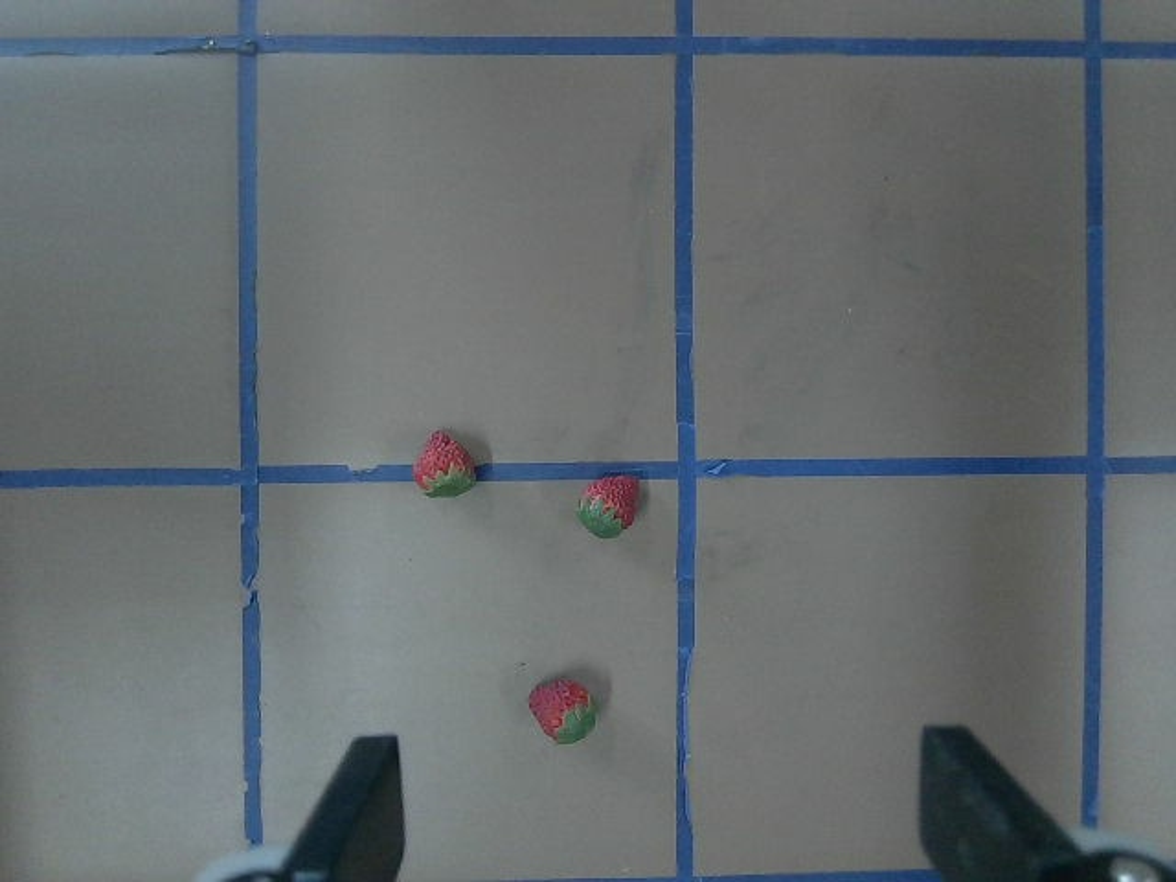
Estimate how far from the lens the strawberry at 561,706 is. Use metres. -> Approximately 0.457 m.
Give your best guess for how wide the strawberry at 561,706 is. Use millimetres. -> 31 mm, roughly.
